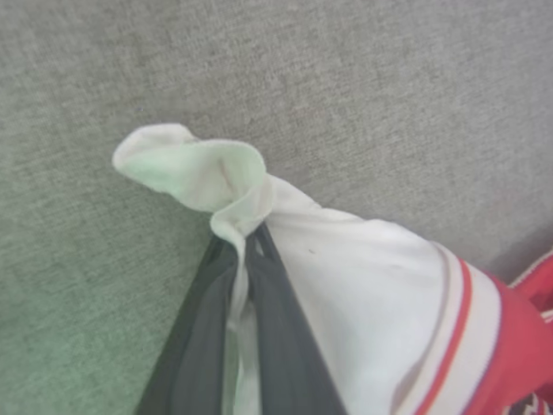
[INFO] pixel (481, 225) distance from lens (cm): 12.0
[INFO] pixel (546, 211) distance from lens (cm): 13.1
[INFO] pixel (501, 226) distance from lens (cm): 12.4
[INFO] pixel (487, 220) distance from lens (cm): 12.1
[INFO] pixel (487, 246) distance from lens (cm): 12.3
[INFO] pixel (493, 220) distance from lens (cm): 12.2
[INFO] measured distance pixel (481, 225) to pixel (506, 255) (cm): 2.1
